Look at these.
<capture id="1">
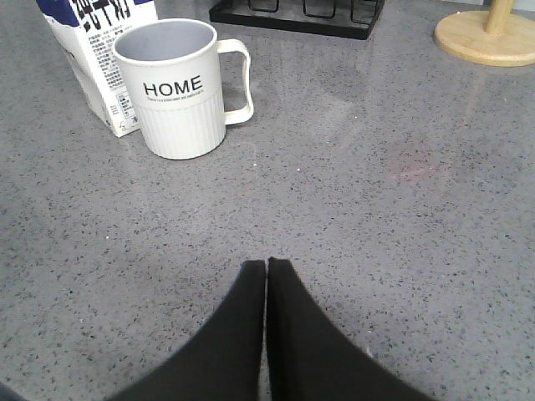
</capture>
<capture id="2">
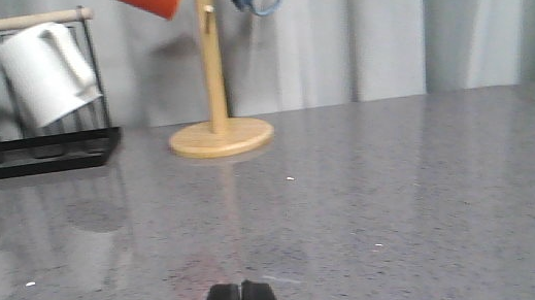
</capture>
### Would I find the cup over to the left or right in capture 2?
left

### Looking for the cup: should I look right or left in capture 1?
left

